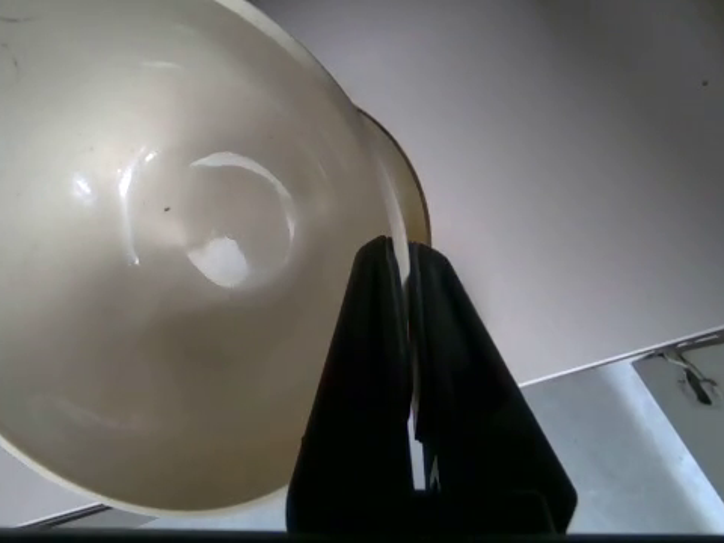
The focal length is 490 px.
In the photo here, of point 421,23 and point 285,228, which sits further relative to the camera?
point 421,23

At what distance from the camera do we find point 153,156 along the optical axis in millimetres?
160

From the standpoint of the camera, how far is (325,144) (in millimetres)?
136

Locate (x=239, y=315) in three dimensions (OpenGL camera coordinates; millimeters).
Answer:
(-41, -15, -165)

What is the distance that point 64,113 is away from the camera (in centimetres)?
14.2

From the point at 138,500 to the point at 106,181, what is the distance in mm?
97

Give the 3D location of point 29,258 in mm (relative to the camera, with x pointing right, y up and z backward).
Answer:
(-101, 4, -149)

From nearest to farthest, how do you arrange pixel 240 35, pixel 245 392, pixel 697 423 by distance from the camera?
pixel 240 35
pixel 245 392
pixel 697 423

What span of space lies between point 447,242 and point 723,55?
128 mm

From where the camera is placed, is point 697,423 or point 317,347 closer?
point 317,347

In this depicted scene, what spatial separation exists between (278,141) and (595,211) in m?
0.123

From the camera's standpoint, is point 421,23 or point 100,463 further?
point 421,23

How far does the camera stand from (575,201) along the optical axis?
0.193 metres

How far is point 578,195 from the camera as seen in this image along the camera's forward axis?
19.3 centimetres

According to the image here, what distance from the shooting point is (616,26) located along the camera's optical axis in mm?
205

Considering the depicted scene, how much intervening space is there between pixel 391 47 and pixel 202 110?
0.118 m

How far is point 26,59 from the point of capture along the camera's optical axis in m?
0.127

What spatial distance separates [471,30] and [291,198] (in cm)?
13.1

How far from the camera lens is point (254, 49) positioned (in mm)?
121

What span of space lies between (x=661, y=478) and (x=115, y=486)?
0.537m

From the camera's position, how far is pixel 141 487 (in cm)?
14.3

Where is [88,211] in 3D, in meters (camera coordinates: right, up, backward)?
(-0.088, 0.019, -0.158)

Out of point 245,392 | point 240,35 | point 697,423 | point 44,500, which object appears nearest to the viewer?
point 240,35
